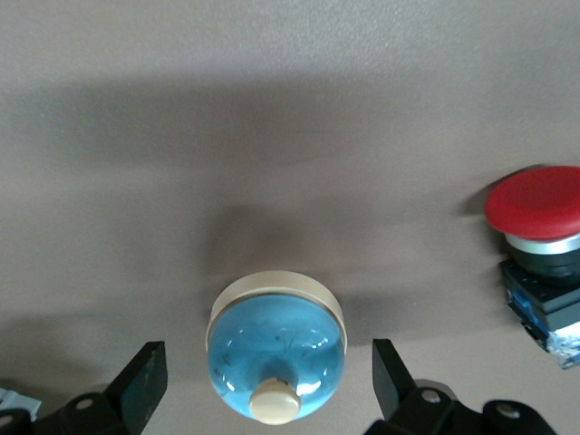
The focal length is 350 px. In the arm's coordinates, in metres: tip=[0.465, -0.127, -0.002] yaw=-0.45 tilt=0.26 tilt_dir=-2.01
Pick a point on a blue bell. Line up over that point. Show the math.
Blue bell: pixel (275, 356)
Where the gripper would land: (268, 346)
Offset right in the picture ~ 0.004 m
Offset up in the picture ~ 0.020 m, after correcting for the viewing angle (in raw pixels, the point is below the landing spot)
Picture right, in the arm's axes = (cos(yaw), sin(yaw)) = (cos(-0.45), sin(-0.45)) = (0.900, -0.435)
Picture up, in the arm's axes = (-sin(yaw), cos(yaw)) = (0.435, 0.900)
Move = offset right * picture right + offset up * picture up = 0.004 * (0.900, -0.435) + 0.020 * (0.435, 0.900) = (0.012, 0.016) m
Target = tip + move = (0.465, -0.127) + (0.012, 0.016) = (0.477, -0.111) m
Distance to move = sqrt(0.012**2 + 0.016**2) = 0.02000 m
Lined up before moving (within 0.02 m)? 0.02000 >= 0.02, so no
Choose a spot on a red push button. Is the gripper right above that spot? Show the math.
Red push button: pixel (540, 244)
Where the gripper would land: (268, 346)
Offset right in the picture ~ 0.095 m
Offset up in the picture ~ 0.063 m
Picture right, in the arm's axes = (cos(yaw), sin(yaw)) = (cos(-0.45), sin(-0.45)) = (0.900, -0.435)
Picture up, in the arm's axes = (-sin(yaw), cos(yaw)) = (0.435, 0.900)
Move = offset right * picture right + offset up * picture up = 0.095 * (0.900, -0.435) + 0.063 * (0.435, 0.900) = (0.113, 0.015) m
Target = tip + move = (0.465, -0.127) + (0.113, 0.015) = (0.578, -0.112) m
Distance to move = sqrt(0.113**2 + 0.015**2) = 0.114 m
Lined up (within 0.02 m)? 0.114 >= 0.02, so no
